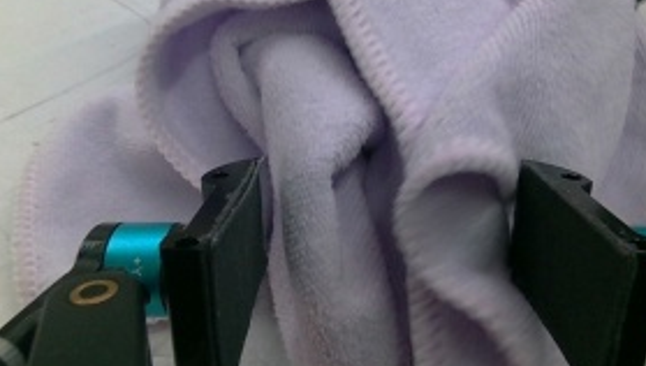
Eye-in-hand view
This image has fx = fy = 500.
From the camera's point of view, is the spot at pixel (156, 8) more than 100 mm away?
Yes.
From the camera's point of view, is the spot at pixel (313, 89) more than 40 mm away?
Yes.
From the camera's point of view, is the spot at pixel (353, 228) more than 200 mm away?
No.
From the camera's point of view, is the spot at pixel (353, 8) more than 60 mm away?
Yes.
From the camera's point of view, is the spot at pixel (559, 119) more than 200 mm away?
No.
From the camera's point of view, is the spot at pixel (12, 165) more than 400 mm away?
No.
